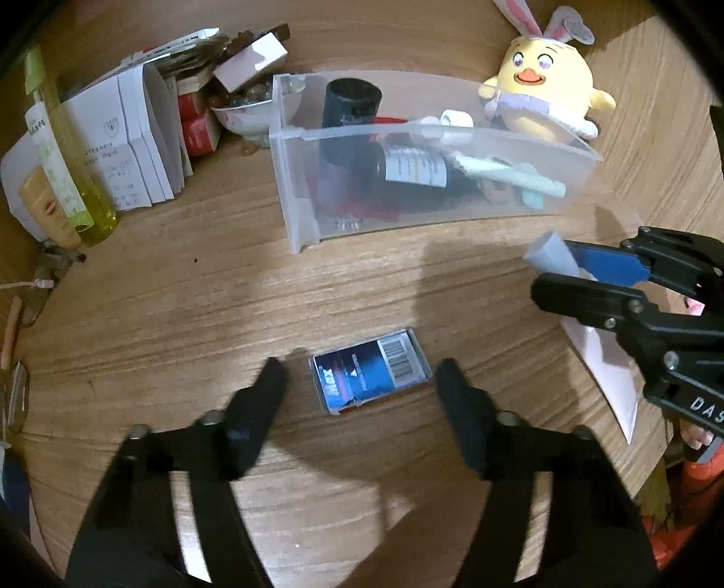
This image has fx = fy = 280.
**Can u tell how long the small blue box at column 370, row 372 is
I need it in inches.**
Approximately 2.1 inches

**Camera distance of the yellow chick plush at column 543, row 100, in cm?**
Approximately 22.3 centimeters

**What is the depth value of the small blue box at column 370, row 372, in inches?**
Approximately 4.7 inches

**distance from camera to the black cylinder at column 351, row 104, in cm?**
Approximately 10.2 centimeters

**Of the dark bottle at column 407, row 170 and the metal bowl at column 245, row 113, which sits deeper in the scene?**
The metal bowl

